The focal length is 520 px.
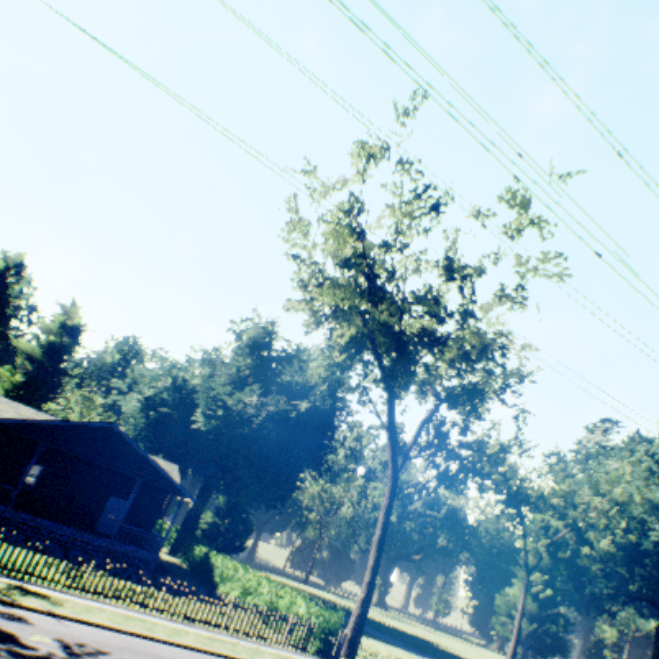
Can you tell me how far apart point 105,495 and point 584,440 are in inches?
2621

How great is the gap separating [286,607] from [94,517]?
15130mm

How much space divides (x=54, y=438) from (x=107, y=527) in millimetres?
7721

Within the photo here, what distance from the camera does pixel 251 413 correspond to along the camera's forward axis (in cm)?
4272

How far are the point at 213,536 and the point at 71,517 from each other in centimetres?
2511

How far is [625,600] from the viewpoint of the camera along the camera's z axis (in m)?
61.8

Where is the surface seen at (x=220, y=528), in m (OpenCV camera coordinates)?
(-11.21, 21.06, 52.78)

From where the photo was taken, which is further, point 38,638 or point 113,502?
point 113,502

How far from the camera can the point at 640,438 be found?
6511 centimetres

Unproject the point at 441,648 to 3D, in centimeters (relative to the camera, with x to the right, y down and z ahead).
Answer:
(1050, 2995, 4438)

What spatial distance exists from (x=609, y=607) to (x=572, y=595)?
6355 millimetres

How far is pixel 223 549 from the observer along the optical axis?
53.7m

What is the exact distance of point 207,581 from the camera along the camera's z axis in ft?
112

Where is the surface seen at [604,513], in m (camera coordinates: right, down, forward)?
(25.04, 16.96, 44.04)

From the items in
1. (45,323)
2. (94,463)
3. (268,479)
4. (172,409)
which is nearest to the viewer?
(94,463)

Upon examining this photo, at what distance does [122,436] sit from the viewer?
28564mm

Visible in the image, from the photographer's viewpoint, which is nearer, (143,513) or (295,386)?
(143,513)

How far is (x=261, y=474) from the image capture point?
4324 centimetres

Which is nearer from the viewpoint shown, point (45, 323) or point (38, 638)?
point (38, 638)

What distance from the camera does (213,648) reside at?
14.7 metres

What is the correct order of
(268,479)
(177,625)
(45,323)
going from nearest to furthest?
(177,625) < (268,479) < (45,323)

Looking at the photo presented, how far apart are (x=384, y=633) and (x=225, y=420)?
2174 cm

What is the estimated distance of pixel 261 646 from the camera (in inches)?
681
